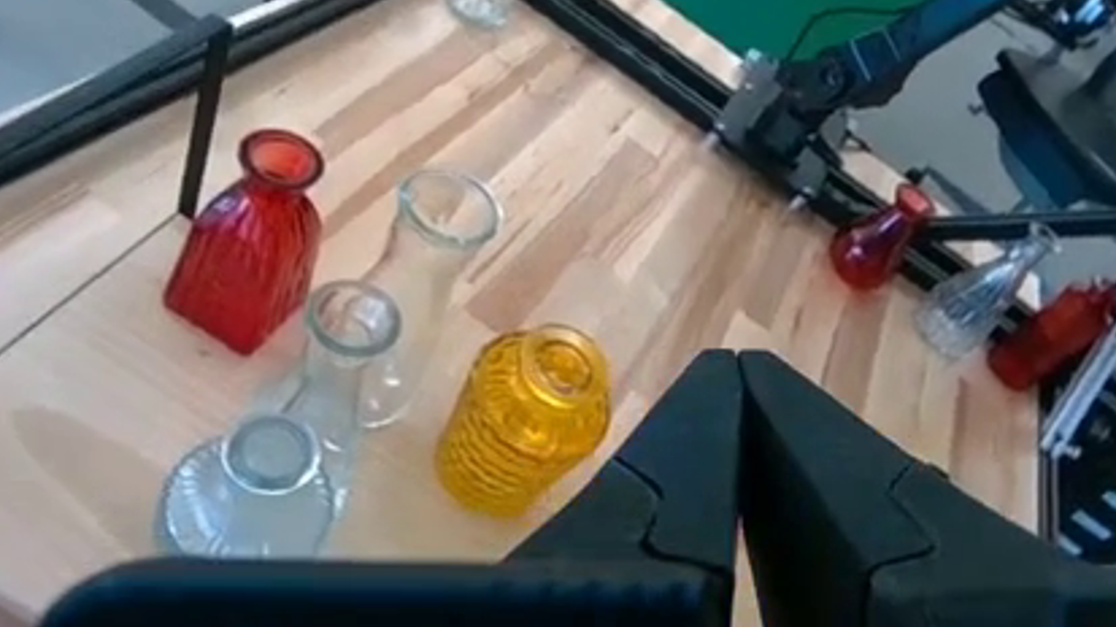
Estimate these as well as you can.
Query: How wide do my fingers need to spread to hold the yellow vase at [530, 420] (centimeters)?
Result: Around 6.6cm across.
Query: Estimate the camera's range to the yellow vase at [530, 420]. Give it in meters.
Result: It's roughly 0.403m from the lens.
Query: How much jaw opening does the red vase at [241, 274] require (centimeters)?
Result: Around 6.1cm across.
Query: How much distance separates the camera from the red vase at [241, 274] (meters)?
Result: 0.418m or so.
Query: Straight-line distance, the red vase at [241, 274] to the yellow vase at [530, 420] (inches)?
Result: The distance is about 6.2in.
